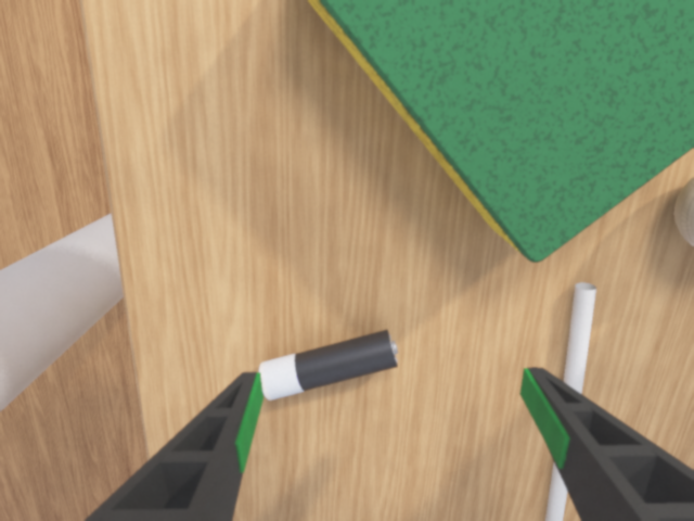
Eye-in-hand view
**Question:** How far into the scene is point x=372, y=516, counting from the camera in inches? Tell me briefly.
**Answer:** Around 8.0 inches.

**Question:** Quick one: the battery at pixel x=329, y=365 or the sponge at pixel x=534, y=99, which is farther out from the camera? Tell me briefly.
**Answer:** the battery

**Question:** Okay, point x=628, y=79 versus point x=325, y=34: which one's closer to the camera? Answer in a sentence.
**Answer:** Point x=628, y=79 sits closer.

**Question:** Estimate the distance that separates the battery at pixel x=329, y=365 and the sponge at pixel x=534, y=99. Give it in inches. Answer in a sentence.
**Answer:** I get 4.2 inches.

